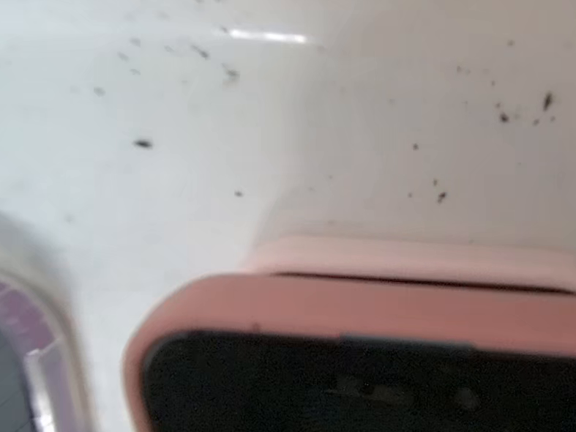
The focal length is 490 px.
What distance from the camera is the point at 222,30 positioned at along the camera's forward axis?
0.295 ft

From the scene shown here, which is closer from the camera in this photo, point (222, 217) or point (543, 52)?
point (543, 52)

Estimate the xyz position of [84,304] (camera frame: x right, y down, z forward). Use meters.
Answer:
(-0.041, 0.018, 0.116)

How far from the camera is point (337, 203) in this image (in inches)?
3.68

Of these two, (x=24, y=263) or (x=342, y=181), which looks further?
(x=24, y=263)

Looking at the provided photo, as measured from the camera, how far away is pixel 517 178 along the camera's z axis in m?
0.083

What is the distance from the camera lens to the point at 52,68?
0.327 ft

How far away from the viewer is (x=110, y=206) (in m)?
0.106

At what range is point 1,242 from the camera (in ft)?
0.381

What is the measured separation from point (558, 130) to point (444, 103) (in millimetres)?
20

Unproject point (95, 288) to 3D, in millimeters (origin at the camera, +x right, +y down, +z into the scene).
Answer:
(-38, 15, 114)

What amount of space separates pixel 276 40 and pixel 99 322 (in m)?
0.068

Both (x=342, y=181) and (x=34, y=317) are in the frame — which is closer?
(x=342, y=181)

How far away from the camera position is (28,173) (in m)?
0.108

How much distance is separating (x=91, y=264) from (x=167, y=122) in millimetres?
34

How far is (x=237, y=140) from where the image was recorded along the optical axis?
0.311ft

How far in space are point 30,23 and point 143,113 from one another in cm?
2.1

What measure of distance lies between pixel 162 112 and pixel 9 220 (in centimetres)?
4.1

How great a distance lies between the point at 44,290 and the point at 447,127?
0.294 feet

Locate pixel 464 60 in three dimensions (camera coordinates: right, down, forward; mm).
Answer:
(30, -24, 81)

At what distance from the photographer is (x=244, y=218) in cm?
9.9
